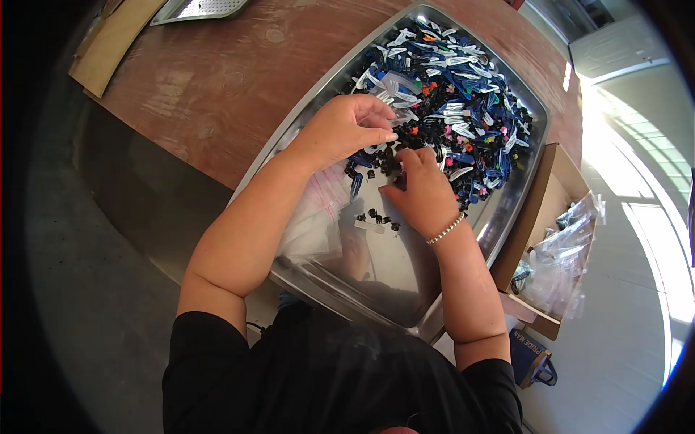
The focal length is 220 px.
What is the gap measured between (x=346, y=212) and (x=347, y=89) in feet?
1.47

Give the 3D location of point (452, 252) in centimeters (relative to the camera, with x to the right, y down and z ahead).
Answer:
(10.2, 4.2, 24.9)

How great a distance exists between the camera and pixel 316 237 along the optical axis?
12.55 inches

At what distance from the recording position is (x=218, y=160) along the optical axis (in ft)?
0.98

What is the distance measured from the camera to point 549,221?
393 millimetres

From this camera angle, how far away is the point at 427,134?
0.33 m

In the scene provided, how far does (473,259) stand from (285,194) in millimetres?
234

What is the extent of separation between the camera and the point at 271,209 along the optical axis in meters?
0.22

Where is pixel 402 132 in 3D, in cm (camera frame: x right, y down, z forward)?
(5.6, -13.1, 32.6)

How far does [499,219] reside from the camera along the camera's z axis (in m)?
0.36

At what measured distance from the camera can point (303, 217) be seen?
312mm

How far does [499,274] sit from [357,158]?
297 mm

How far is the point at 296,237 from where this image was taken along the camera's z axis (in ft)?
1.03

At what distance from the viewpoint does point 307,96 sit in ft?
0.89

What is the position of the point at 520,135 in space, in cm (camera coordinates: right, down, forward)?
(31.7, -16.9, 35.4)

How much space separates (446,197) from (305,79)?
29.5 centimetres
